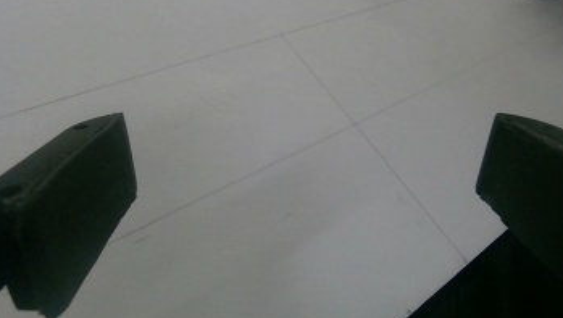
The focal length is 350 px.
Quick one: depth of the spot at pixel (286,254)?
A: 12in
B: 7in
B
How far into the scene is the spot at pixel (163,112), counting from the camera?
A: 13in
B: 20in
C: 5in
D: 8in
D
Find the depth of the spot at pixel (323,133).
A: 9in
B: 5in
A
For the spot at pixel (189,304) and the spot at pixel (433,47), whose distance to the camera is larger?
A: the spot at pixel (189,304)
B: the spot at pixel (433,47)
B
For this image, determine the depth of the spot at pixel (134,296).
A: 10in
B: 6in
B
Estimate the camera's range to the spot at pixel (279,247).
A: 18in
B: 7in
C: 12in
B
